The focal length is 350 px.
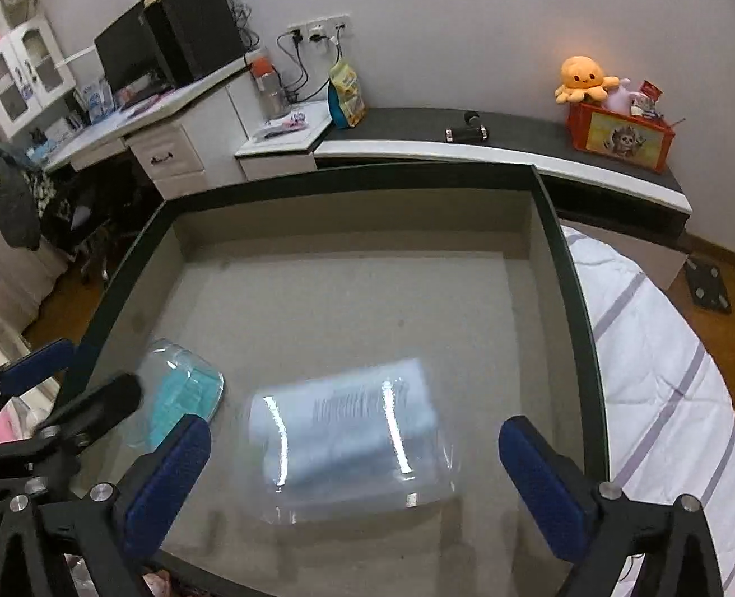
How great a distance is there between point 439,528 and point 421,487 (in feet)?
0.107

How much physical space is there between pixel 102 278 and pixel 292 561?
1.926 metres

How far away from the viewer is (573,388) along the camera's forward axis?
0.398ft

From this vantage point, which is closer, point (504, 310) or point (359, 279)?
point (504, 310)

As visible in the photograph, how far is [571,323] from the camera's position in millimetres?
131

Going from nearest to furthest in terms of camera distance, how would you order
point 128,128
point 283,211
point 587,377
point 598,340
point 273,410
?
point 587,377 < point 273,410 < point 598,340 < point 283,211 < point 128,128

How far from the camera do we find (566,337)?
13.6 centimetres

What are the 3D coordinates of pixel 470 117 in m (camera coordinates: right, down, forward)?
(0.331, -0.582, 0.965)

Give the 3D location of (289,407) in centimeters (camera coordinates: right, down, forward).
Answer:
(-3.4, 4.7, 14.1)

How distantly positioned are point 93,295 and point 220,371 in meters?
1.933

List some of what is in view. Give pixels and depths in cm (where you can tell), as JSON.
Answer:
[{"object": "white striped cover", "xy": [656, 363]}, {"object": "blue insert", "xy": [180, 393], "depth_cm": 17.9}]

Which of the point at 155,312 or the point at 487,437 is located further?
the point at 155,312

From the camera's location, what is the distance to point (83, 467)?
148 mm

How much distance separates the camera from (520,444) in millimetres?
90

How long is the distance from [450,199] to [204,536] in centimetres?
24.5

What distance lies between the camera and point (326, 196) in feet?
0.743

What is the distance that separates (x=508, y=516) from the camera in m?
0.123

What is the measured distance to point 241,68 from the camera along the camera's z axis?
988 millimetres
